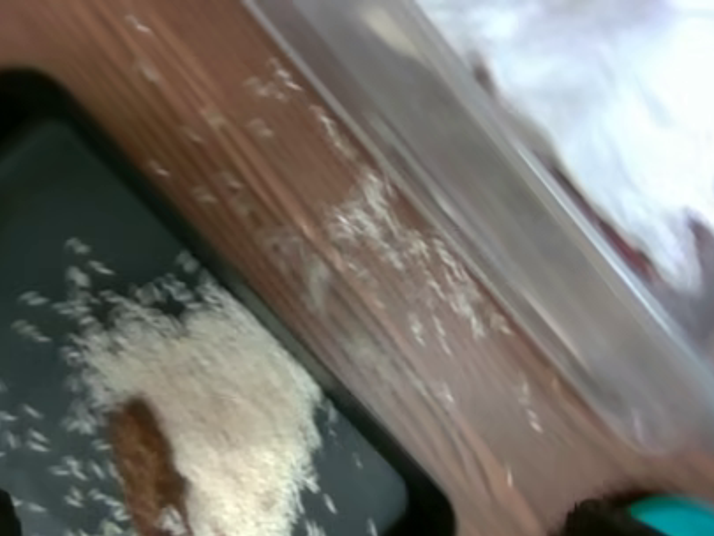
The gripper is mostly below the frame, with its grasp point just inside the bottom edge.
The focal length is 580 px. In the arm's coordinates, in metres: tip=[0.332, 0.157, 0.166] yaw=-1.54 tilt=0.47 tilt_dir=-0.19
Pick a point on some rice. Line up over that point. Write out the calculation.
Rice: pixel (214, 397)
Spot straight below the gripper: (253, 392)
Offset right in the picture: about -0.017 m
Offset up in the picture: about -0.002 m
Picture right, in the arm's axes = (cos(yaw), sin(yaw)) = (cos(-1.54), sin(-1.54)) = (0.031, -1.000)
Picture up, in the arm's axes = (-sin(yaw), cos(yaw)) = (1.000, 0.031)
Move = offset right * picture right + offset up * picture up = -0.017 * (0.031, -1.000) + (-0.002) * (1.000, 0.031) = (-0.003, 0.017) m
Target = tip + move = (0.332, 0.157) + (-0.003, 0.017) = (0.329, 0.174) m
Length of the move = sqrt((-0.003)^2 + 0.017^2) = 0.017 m
Lined up before the move (within 0.02 m)? 0.017 < 0.02, so yes
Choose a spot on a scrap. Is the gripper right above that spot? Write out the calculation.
Scrap: pixel (152, 480)
Spot straight below the gripper: (253, 392)
Offset right in the picture: about -0.045 m
Offset up in the picture: about -0.041 m
Picture right, in the arm's axes = (cos(yaw), sin(yaw)) = (cos(-1.54), sin(-1.54)) = (0.031, -1.000)
Picture up, in the arm's axes = (-sin(yaw), cos(yaw)) = (1.000, 0.031)
Move = offset right * picture right + offset up * picture up = -0.045 * (0.031, -1.000) + (-0.041) * (1.000, 0.031) = (-0.042, 0.044) m
Target = tip + move = (0.332, 0.157) + (-0.042, 0.044) = (0.290, 0.201) m
Length of the move = sqrt((-0.042)^2 + 0.044^2) = 0.061 m
Lined up (within 0.02 m)? 0.061 >= 0.02, so no
